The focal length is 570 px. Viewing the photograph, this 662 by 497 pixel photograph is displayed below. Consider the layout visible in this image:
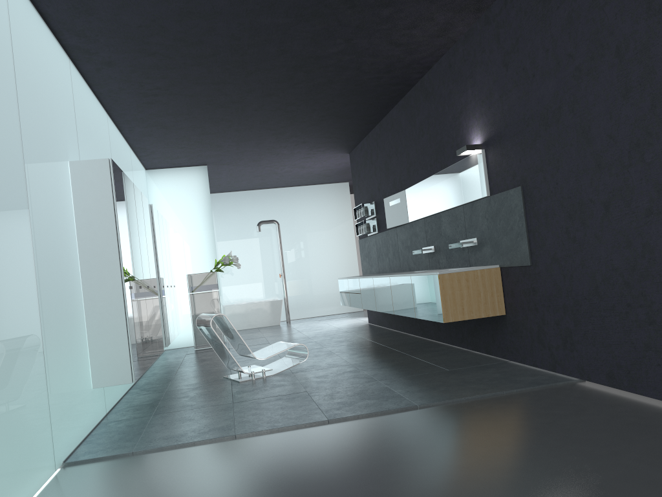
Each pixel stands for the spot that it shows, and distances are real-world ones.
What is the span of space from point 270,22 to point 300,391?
150 inches

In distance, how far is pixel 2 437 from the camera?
331 centimetres

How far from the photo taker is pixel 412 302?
7.22 m

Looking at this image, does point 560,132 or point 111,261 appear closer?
point 560,132

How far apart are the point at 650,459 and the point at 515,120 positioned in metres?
3.59

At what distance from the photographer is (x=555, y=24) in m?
4.94

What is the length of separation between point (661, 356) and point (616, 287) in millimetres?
639

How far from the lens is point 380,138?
1033cm

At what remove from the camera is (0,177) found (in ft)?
12.2

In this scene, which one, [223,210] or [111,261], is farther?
[223,210]

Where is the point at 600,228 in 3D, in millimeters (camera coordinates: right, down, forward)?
(2188, -262, 4657)

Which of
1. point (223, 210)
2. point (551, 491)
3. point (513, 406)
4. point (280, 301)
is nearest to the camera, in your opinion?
point (551, 491)

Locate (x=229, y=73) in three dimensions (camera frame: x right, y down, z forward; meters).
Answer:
(-1.25, -2.31, 7.06)

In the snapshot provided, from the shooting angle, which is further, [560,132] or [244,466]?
[560,132]

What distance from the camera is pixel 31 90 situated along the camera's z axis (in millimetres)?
4610

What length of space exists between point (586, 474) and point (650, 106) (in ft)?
8.36

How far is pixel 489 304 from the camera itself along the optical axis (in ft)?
20.8

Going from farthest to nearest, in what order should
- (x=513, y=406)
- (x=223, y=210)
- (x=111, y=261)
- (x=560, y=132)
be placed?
(x=223, y=210) → (x=111, y=261) → (x=560, y=132) → (x=513, y=406)

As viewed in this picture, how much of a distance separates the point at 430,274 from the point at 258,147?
585 centimetres

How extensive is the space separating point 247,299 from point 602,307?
11296mm

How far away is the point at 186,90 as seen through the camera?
748cm

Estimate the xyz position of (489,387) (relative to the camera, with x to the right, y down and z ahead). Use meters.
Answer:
(1.45, 1.16, 5.24)

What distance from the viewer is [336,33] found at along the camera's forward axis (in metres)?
6.25
